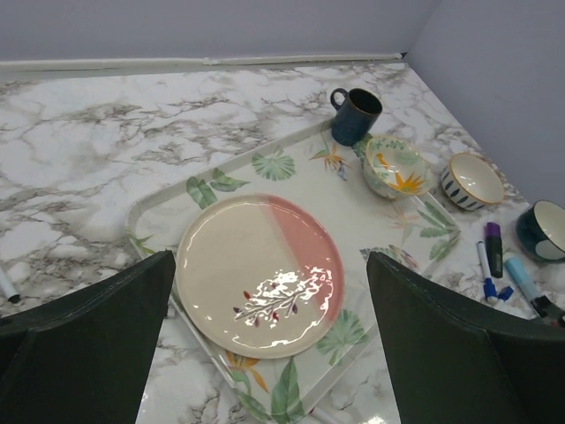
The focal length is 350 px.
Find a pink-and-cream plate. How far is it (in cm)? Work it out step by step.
Pixel: (259, 268)
Edges: (260, 194), (260, 358)
Size in pixels = 358 − 194 = 164 px
Actual size ≈ 20.6 cm
Distance from the camera = focal length × actual size / size in pixels = 350 × 20.6 / 164 = 44.0 cm
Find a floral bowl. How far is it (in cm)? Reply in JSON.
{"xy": [397, 172], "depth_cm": 59.2}
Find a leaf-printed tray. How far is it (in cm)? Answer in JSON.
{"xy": [305, 168], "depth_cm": 54.5}
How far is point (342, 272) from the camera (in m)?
0.446
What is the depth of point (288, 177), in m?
0.524
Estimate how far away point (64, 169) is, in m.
0.424
